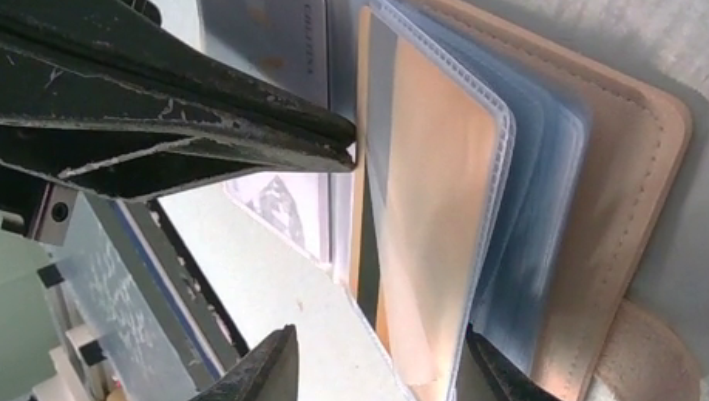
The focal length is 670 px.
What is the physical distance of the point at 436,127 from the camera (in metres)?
0.125

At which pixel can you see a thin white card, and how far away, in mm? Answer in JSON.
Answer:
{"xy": [286, 205], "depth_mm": 213}

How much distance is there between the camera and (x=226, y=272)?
1.052ft

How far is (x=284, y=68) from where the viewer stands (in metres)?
0.185

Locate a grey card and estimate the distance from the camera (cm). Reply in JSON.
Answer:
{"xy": [263, 20], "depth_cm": 18.5}

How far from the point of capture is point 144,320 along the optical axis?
0.517m

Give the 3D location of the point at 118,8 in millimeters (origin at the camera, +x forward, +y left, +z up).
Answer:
(151, 51, 41)

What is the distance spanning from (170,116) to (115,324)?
55.5 cm

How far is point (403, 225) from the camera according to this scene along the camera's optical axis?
0.145 metres

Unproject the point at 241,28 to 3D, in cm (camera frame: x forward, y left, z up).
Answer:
(19.6, 3.2, 4.8)

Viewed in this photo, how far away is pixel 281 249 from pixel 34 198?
3.55 inches

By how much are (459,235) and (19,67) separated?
0.316ft

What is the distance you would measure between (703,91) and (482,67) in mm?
36

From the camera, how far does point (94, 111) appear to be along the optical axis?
0.147m

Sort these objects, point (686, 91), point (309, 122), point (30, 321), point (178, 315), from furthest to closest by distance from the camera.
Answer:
1. point (30, 321)
2. point (178, 315)
3. point (309, 122)
4. point (686, 91)

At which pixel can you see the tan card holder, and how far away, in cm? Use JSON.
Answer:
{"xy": [638, 151], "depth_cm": 11.0}

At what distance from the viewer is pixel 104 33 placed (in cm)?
14.9

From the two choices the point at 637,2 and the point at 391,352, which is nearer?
the point at 637,2

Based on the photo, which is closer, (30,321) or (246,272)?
(246,272)

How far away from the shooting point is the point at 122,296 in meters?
0.553
